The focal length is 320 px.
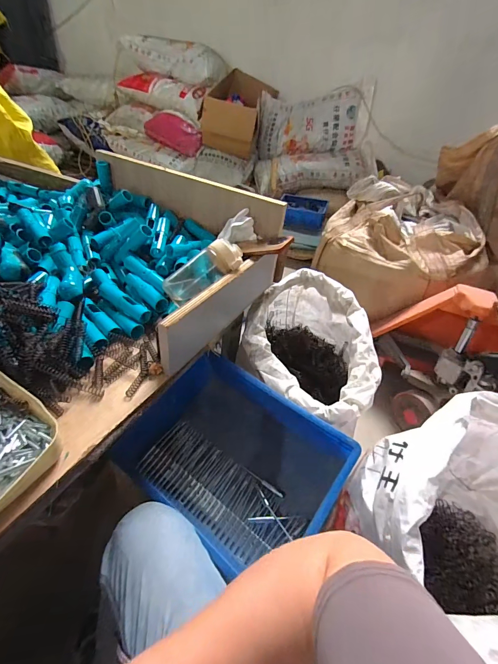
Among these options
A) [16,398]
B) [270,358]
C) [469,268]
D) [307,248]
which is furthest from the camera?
[307,248]

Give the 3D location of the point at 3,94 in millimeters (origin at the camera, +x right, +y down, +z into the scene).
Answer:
(-929, -898, 1228)

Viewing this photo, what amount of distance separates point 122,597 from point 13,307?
0.441 meters

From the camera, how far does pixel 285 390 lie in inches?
26.05

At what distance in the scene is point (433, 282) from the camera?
46.30 inches

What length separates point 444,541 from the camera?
775 millimetres

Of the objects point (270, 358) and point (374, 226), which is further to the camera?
point (374, 226)

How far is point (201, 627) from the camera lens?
0.801ft

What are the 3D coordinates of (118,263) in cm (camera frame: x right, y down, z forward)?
(-29.4, -15.3, 73.2)

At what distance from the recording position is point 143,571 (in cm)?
44.8

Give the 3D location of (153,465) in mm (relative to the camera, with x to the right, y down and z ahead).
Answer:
(-208, 290, 706)

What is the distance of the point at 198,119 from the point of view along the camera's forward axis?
232.5 centimetres

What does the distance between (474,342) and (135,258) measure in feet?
3.662

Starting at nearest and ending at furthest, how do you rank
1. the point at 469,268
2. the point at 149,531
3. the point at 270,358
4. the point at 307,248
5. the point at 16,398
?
the point at 16,398 < the point at 149,531 < the point at 270,358 < the point at 469,268 < the point at 307,248

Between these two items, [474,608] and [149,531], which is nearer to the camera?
[149,531]

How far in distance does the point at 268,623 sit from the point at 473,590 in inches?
30.25

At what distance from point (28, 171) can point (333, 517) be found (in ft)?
4.198

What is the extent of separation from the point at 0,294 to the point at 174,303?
268 millimetres

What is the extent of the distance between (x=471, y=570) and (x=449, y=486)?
174mm

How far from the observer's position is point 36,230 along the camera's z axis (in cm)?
67.1

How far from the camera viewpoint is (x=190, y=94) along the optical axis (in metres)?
2.369

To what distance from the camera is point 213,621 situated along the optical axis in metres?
0.246

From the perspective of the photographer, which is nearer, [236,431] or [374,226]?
[236,431]
